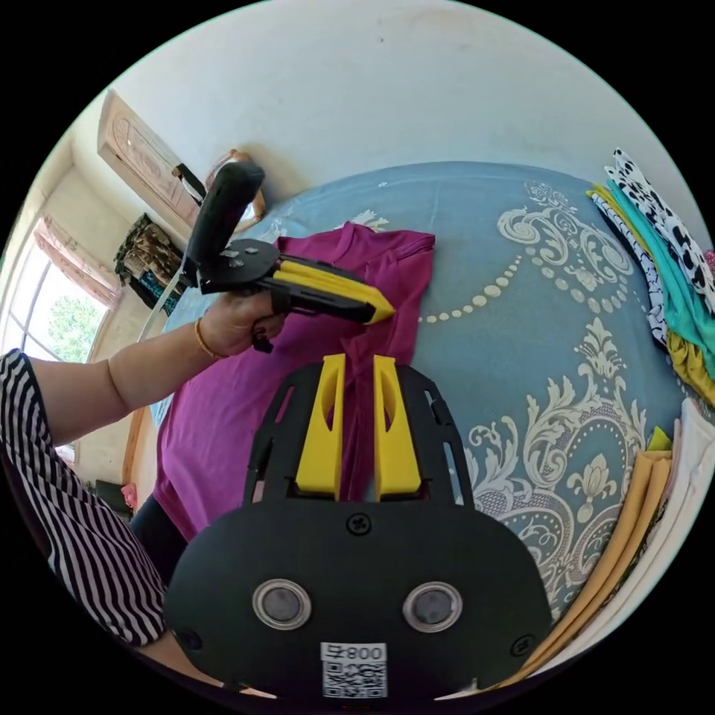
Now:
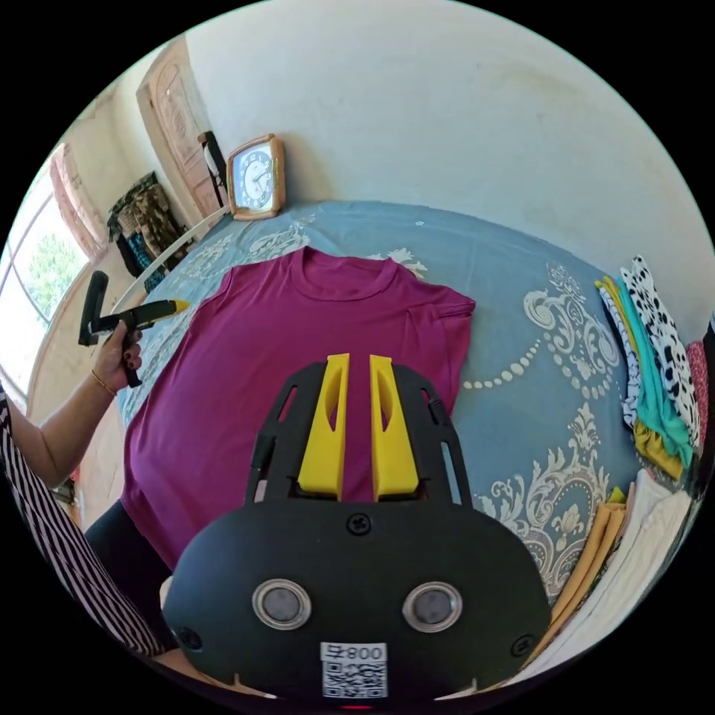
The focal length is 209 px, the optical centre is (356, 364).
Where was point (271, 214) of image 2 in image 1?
[255, 219]
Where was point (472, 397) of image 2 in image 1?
[437, 330]
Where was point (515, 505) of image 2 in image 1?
[506, 457]
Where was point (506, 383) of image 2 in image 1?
[479, 309]
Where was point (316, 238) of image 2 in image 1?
[291, 228]
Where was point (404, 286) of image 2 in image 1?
[364, 243]
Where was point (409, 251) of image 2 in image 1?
[372, 211]
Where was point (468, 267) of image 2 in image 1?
[431, 207]
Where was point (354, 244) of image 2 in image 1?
[323, 222]
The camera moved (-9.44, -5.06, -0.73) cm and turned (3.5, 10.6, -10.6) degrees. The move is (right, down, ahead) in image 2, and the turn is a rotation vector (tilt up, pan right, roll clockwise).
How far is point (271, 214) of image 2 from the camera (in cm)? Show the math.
In image 1: (255, 219)
Lens distortion: too large to triangulate
Depth: about 67.2 cm
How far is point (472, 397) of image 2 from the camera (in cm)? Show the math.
In image 1: (437, 330)
Lens distortion: too large to triangulate
Depth: about 23.7 cm
